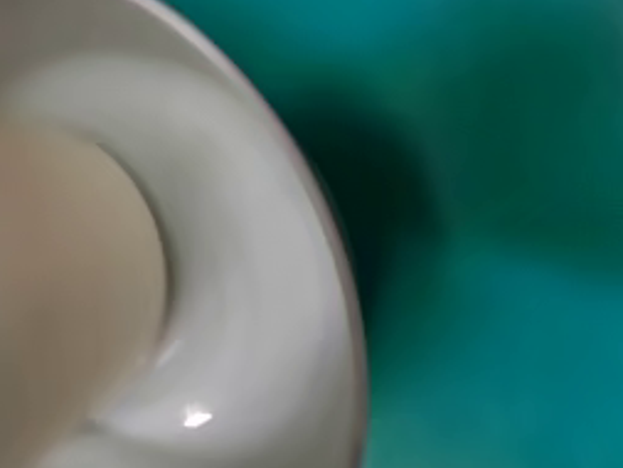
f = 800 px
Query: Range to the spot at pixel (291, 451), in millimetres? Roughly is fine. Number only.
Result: 142
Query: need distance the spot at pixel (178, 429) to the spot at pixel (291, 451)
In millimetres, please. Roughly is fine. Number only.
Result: 27
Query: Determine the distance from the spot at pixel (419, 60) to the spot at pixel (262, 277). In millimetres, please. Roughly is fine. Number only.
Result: 47
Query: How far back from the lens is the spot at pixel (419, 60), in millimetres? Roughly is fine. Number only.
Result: 144
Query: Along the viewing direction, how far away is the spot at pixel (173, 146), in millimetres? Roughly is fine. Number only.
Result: 143
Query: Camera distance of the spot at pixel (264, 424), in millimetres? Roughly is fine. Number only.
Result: 148
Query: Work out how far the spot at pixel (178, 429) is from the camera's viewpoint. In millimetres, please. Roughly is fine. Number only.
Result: 155
